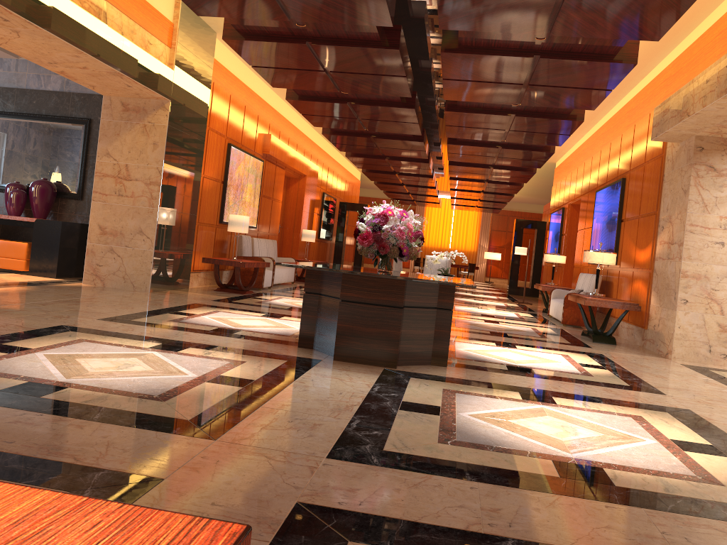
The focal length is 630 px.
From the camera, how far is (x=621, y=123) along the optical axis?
444 inches

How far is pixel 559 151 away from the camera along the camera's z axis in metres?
17.2

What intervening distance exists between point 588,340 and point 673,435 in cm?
510

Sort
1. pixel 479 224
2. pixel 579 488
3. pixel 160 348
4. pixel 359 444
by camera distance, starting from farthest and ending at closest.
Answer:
pixel 479 224
pixel 160 348
pixel 359 444
pixel 579 488

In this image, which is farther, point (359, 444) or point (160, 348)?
point (160, 348)

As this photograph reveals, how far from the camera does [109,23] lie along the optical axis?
7408 millimetres

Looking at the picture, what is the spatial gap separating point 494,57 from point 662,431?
4695 millimetres

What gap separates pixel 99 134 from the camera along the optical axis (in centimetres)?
906

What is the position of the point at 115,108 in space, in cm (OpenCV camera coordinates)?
(-356, -200, 903)

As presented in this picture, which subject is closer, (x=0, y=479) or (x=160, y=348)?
(x=0, y=479)

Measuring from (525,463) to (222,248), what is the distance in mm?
9361

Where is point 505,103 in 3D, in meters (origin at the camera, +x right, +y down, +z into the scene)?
(2.09, -2.10, 9.23)

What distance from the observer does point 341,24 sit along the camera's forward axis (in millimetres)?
6959

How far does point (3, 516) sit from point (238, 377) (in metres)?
3.40

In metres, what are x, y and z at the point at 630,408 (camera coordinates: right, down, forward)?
(1.90, 1.15, 4.48)

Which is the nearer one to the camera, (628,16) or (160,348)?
(160,348)

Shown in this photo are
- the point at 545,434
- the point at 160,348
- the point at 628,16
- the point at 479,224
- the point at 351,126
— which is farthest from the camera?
the point at 479,224

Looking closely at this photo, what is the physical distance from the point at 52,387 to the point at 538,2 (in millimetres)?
4897

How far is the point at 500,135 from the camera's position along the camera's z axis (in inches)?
452

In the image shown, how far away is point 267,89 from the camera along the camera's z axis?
43.8 ft

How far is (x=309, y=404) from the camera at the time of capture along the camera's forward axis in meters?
3.63

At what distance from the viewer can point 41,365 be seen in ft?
12.7

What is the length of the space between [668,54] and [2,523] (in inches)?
395
